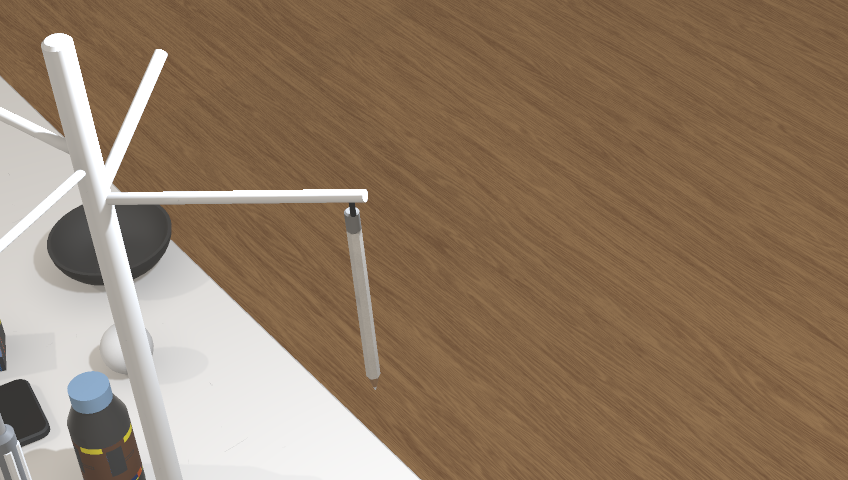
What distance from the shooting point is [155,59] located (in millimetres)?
948

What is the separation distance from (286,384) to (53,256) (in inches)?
9.78

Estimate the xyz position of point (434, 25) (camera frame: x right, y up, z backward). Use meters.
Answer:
(0.019, 0.389, -3.016)

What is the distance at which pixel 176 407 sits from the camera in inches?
51.57

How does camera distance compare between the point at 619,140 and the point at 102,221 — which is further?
the point at 619,140

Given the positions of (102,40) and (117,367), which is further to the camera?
(102,40)

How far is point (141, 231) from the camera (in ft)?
4.83

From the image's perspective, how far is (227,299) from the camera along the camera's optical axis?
1.41 metres

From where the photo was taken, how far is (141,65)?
2988 millimetres

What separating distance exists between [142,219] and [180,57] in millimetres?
1569

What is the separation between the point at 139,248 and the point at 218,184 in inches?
49.02

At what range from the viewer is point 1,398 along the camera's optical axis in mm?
1321

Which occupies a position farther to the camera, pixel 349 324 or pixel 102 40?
pixel 102 40

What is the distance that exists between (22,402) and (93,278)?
0.430ft

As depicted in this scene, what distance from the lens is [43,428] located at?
4.237 ft

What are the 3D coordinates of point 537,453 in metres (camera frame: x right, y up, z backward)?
(0.150, -0.282, -2.194)

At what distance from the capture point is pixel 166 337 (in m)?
1.37

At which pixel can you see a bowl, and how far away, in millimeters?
[138, 236], 1470 millimeters
